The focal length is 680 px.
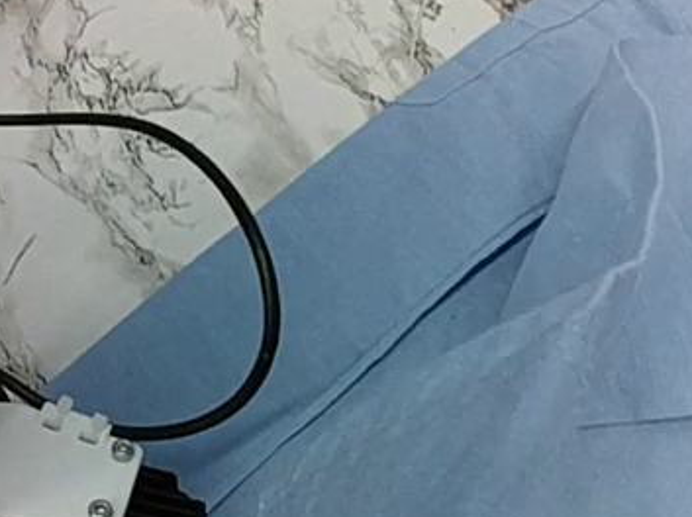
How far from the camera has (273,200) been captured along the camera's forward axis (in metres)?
0.29

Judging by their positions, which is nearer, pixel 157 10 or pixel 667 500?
pixel 667 500

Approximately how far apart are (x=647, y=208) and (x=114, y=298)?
0.774 ft

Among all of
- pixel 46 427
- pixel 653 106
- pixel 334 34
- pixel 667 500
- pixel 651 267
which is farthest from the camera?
pixel 334 34

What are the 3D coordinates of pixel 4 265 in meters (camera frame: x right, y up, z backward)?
(-0.165, -0.001, -0.300)

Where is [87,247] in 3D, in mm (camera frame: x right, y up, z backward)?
(-119, 6, -298)

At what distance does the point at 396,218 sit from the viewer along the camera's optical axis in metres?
0.28

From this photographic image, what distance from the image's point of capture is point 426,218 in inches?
10.97

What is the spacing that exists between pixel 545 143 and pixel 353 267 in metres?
0.10

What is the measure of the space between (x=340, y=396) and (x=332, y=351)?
18 mm

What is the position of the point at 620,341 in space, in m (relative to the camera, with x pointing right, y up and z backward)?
(0.111, -0.032, -0.257)

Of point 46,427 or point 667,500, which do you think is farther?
point 667,500

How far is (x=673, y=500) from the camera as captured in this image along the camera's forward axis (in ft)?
0.77

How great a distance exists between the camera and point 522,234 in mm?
273

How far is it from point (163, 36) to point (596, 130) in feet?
0.72

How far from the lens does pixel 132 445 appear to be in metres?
0.19

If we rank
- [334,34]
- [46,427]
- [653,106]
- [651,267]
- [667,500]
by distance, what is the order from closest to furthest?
[46,427] → [667,500] → [651,267] → [653,106] → [334,34]

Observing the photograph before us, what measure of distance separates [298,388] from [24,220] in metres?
0.16

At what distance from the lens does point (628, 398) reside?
0.25 m

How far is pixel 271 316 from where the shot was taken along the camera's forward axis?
0.878 ft

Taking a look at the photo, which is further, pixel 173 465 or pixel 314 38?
pixel 314 38

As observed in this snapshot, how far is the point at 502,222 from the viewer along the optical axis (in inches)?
10.82

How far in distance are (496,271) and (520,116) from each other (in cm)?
7.3
